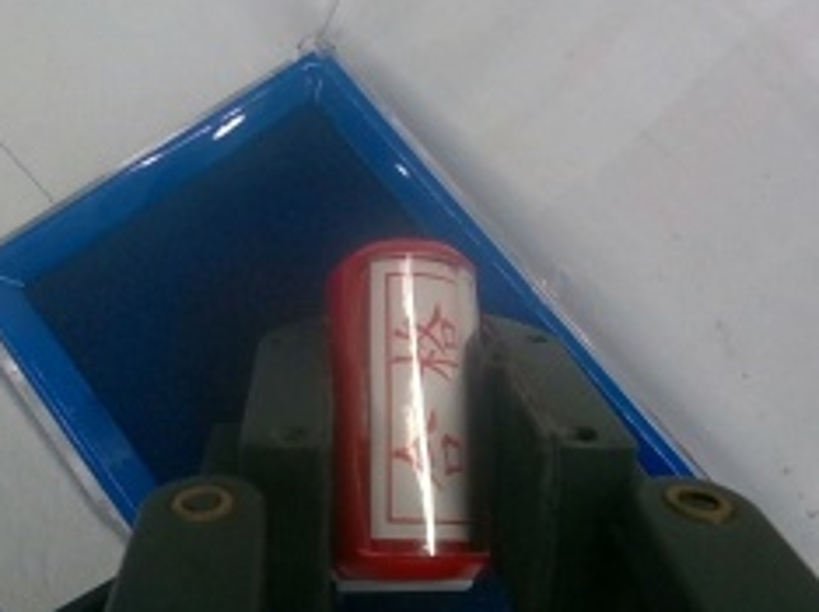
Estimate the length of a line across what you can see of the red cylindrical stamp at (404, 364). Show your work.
True size ≈ 4.1 cm
Endpoints: (401, 242), (411, 581)
Apparent size = √((411 − 401)² + (581 − 242)²) = 339 px
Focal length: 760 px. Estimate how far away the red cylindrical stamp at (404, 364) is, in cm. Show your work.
Depth = focal length × true size ÷ apparent size = 760 × 4.1 ÷ 339 = 9.2 cm
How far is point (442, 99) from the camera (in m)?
0.170
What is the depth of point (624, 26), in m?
0.178
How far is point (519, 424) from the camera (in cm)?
8.1
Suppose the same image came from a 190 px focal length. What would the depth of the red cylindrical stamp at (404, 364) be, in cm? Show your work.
Depth = focal length × true size ÷ apparent size = 190 × 4.1 ÷ 339 = 2.3 cm
